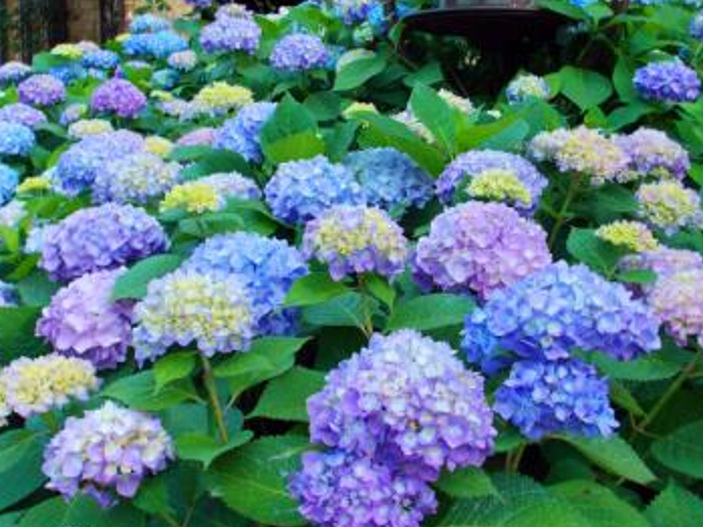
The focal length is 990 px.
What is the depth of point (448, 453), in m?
0.813
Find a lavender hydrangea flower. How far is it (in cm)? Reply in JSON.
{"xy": [558, 320], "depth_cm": 85.9}
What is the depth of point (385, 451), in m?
0.825
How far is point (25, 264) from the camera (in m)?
1.174
